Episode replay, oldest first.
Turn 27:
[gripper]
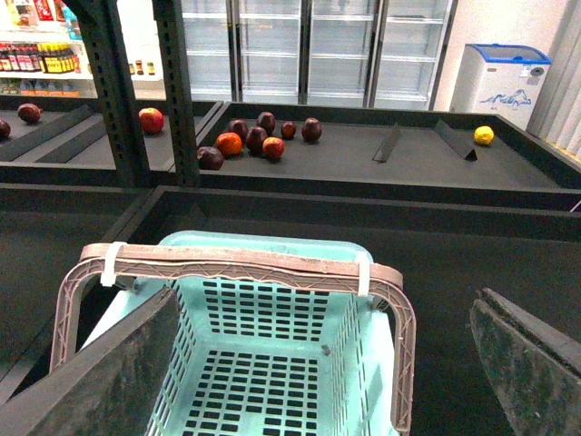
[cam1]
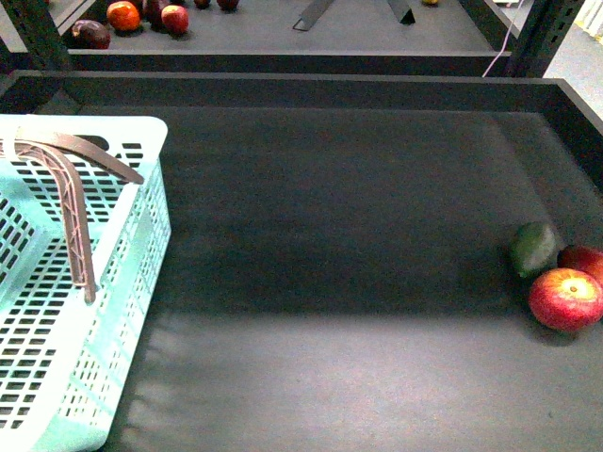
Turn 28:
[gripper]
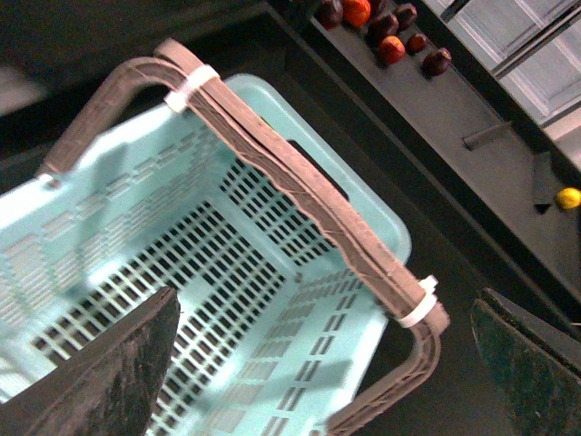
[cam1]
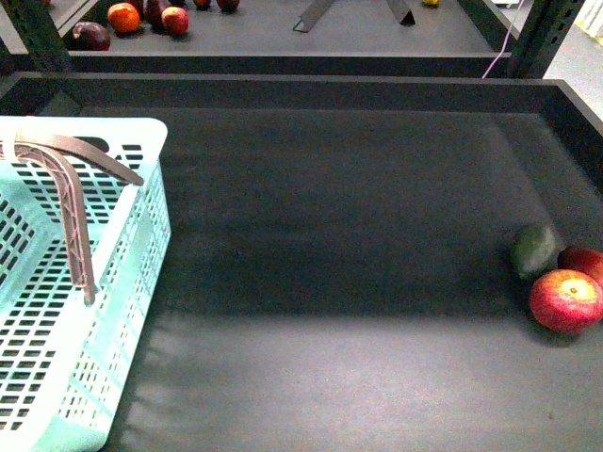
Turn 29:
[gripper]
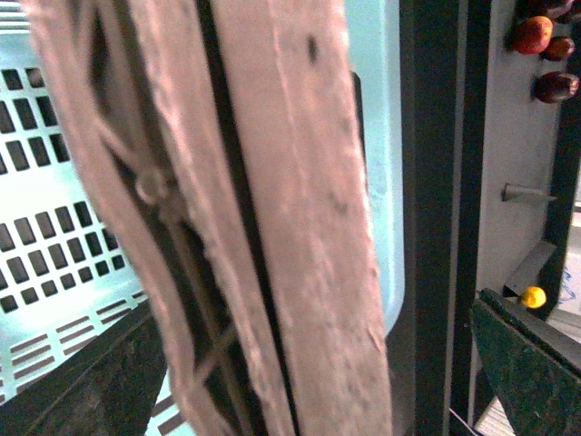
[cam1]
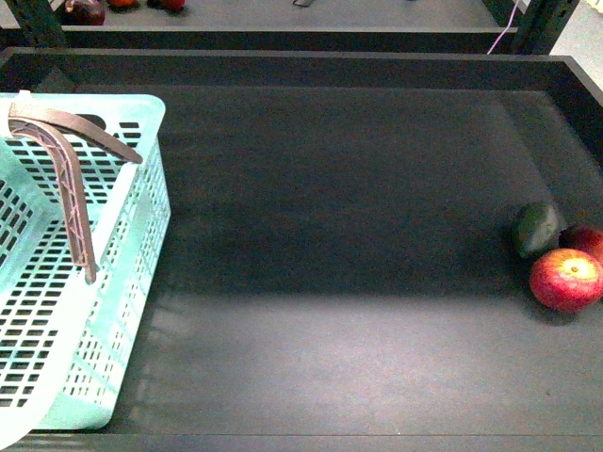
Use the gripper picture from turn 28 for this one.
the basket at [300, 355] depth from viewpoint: 39 centimeters
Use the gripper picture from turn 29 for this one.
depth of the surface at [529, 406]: 8 centimeters
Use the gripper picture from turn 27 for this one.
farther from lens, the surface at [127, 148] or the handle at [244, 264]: the surface at [127, 148]
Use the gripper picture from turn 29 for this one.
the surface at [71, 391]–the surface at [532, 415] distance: 9 centimeters
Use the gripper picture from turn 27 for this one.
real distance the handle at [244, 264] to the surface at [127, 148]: 69 centimeters
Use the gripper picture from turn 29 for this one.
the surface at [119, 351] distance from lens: 7 centimeters
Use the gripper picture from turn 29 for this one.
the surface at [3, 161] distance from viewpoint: 25 centimeters
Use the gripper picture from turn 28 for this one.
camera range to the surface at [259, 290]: 52 centimeters
